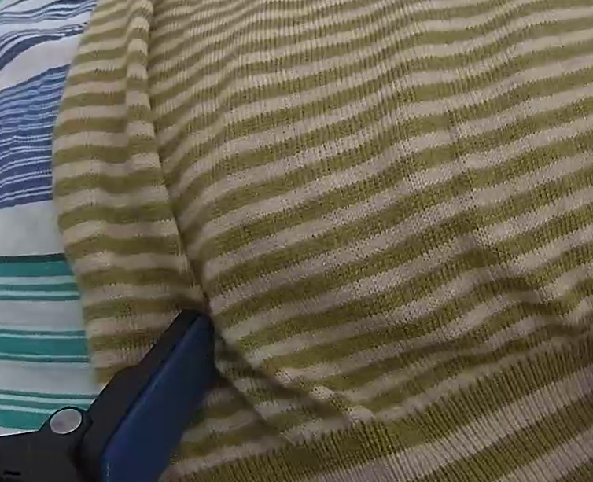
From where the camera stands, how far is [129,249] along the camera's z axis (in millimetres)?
104

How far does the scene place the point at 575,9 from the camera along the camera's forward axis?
92 millimetres

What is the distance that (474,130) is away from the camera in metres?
0.087

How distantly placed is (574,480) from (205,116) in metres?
0.104

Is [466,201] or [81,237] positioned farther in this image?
[81,237]

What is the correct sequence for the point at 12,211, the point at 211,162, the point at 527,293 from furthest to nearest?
the point at 12,211 → the point at 211,162 → the point at 527,293

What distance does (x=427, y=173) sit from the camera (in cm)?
8.6

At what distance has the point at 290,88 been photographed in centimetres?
10.3

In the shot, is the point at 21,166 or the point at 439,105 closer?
the point at 439,105

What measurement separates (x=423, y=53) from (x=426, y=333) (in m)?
0.061

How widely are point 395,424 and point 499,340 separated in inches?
0.94

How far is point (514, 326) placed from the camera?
0.078 meters

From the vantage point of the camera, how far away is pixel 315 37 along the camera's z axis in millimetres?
110

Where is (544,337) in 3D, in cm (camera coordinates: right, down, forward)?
(4.3, 1.9, 7.8)

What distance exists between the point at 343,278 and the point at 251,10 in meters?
0.080

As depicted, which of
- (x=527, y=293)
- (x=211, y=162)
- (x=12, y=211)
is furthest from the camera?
(x=12, y=211)

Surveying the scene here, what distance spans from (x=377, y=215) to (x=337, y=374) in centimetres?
3.0

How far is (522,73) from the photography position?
0.090 meters

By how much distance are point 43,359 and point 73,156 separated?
0.048 meters

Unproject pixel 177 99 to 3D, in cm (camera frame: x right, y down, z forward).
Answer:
(-2.9, -3.2, 11.0)

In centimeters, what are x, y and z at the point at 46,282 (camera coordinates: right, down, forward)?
(-6.3, 1.2, 11.0)

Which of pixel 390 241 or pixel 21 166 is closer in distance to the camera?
pixel 390 241

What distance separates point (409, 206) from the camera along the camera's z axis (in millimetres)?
84
